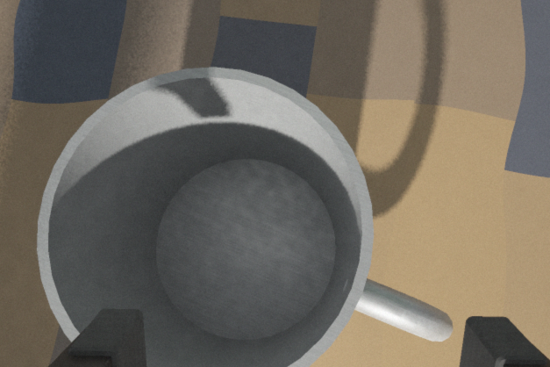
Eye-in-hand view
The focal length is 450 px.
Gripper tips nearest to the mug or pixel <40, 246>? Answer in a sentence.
Pixel <40, 246> is closer.
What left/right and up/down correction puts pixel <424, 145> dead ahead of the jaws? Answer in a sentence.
Translate 6.3 cm right and 3.3 cm up.
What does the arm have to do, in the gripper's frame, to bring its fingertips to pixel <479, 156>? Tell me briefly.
Should be 8.8 cm right, 2.8 cm up and 12.5 cm forward.
